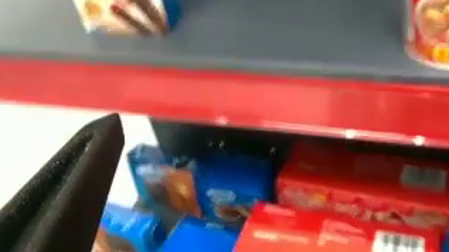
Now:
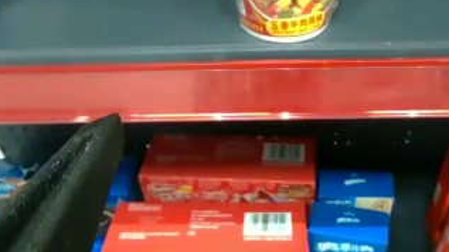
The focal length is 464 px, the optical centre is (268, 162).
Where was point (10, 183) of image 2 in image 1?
[161, 169]
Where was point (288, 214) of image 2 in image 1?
[420, 240]
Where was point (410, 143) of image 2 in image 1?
out of view
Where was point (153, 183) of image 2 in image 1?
[289, 188]
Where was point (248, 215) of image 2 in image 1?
[379, 234]
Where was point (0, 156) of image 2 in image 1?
[156, 145]
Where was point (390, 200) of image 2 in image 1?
out of view
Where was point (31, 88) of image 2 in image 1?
[206, 91]
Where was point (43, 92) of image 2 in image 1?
[215, 96]
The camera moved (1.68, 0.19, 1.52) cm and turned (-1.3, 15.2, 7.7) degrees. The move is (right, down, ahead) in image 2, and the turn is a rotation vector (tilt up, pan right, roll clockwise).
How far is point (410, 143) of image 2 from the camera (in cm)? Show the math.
Match in image 1: out of view, so can't triangulate
Depth ≈ 77.9 cm
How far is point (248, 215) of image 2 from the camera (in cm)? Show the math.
Match in image 1: (379, 234)
Lens distortion: small
With the camera's turn undone = (379, 234) rotated by (1.3, -15.2, -7.7) degrees = (262, 214)
Parallax in x = 262 − 248 = 14 px
Pixels from centre = 262 − 268 = -6 px
Depth = (focal length × move right − pixels from centre × move ahead) ÷ parallax = (464 × 1.68 − (-6) × 1.52) ÷ 14 = (779.52 − (-9.12)) ÷ 14 = 788.64 ÷ 14 = 56.3 cm
